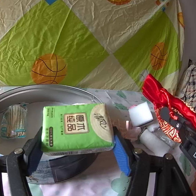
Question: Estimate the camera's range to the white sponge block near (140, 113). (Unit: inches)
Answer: Around 11.0 inches

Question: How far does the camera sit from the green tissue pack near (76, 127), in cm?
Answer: Around 9.7 centimeters

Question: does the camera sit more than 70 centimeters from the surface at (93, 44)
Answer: No

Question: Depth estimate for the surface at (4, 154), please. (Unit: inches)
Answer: Around 5.1 inches

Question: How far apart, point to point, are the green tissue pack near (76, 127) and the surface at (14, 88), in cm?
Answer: Around 26.1 centimeters

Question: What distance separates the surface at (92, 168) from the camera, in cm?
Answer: Around 16.7 centimeters

